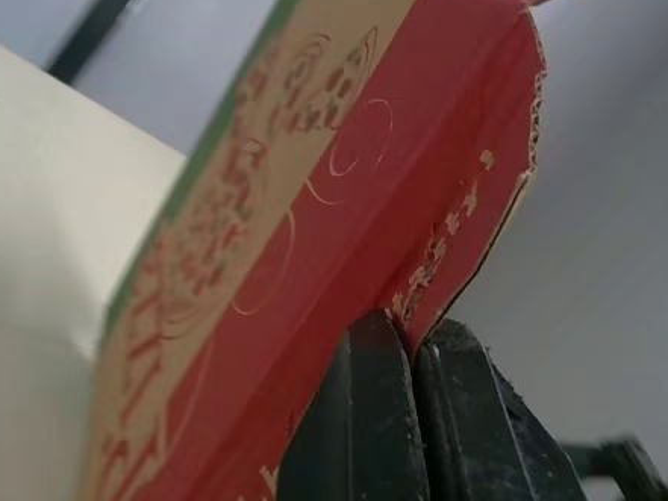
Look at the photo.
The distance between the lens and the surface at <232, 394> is 13.7 cm.
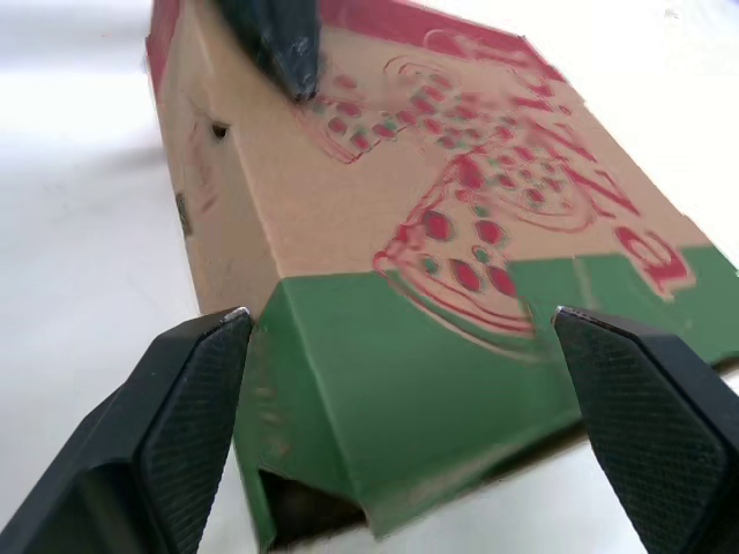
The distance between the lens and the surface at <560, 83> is 24.7 cm.
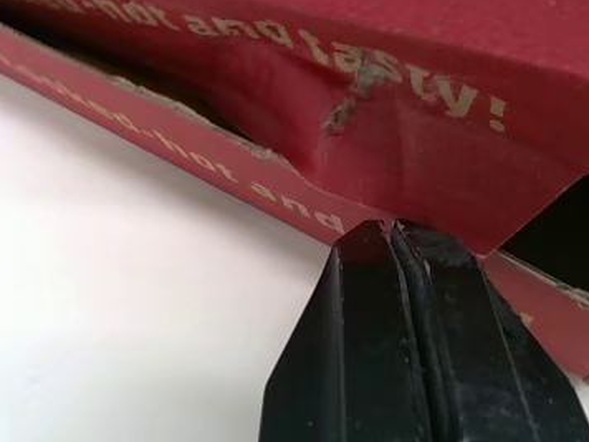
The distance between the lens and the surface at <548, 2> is 6.5 cm.
